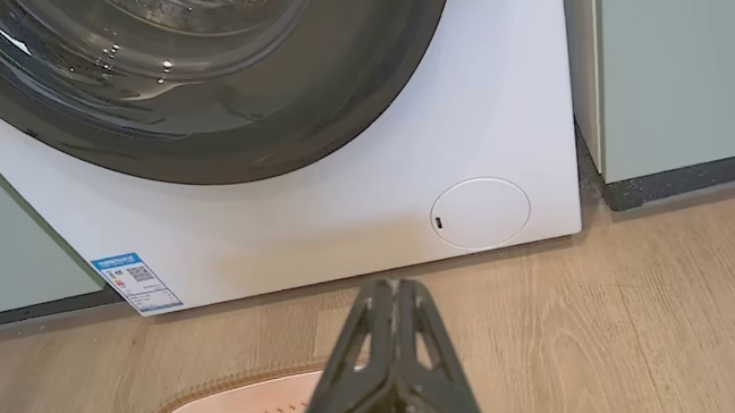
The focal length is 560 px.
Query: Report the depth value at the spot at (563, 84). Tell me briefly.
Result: Estimated at 515 millimeters.
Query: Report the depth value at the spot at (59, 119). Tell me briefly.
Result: Estimated at 532 millimeters.
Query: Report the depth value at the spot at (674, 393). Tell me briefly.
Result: Estimated at 506 millimeters.
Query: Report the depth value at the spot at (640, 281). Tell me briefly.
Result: Estimated at 601 millimeters.
